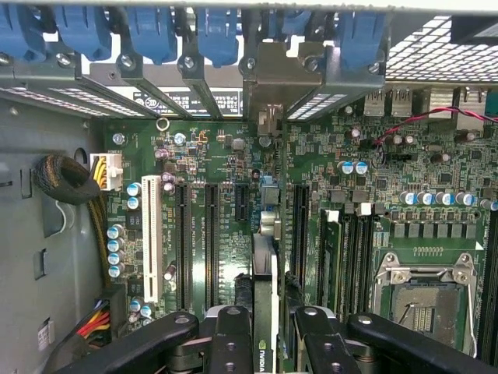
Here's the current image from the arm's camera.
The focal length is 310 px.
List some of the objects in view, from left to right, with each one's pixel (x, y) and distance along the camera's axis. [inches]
- blue plastic clip: [21, 33], 3.4 in
- black sleeved cable bundle: [61, 178], 6.0 in
- blue plastic clip: [85, 30], 3.4 in
- multicolored cable bundle: [98, 171], 7.2 in
- multicolored cable bundle: [100, 321], 7.5 in
- white power connector: [113, 161], 7.7 in
- blue plastic clip: [152, 31], 3.4 in
- blue plastic clip: [217, 40], 3.5 in
- blue plastic clip: [295, 22], 3.6 in
- blue plastic clip: [360, 33], 3.4 in
- green motherboard: [398, 233], 8.5 in

